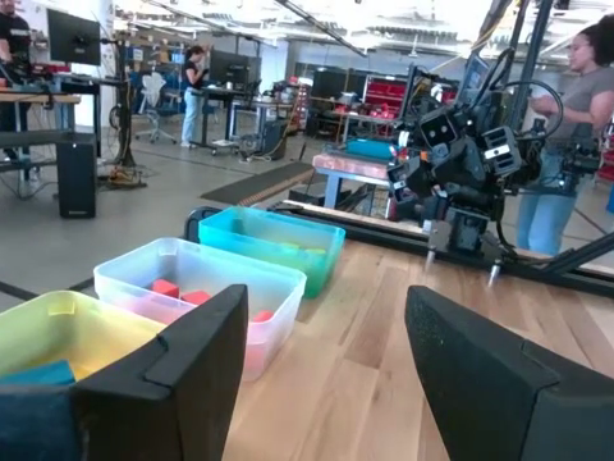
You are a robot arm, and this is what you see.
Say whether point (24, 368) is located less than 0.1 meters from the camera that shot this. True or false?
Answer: false
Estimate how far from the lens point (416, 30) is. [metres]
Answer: Point (416, 30) has a depth from the camera of 4.37 meters.
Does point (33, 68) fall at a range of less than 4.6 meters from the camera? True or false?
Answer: true
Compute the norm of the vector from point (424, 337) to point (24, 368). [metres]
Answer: The distance from point (424, 337) to point (24, 368) is 0.35 meters.
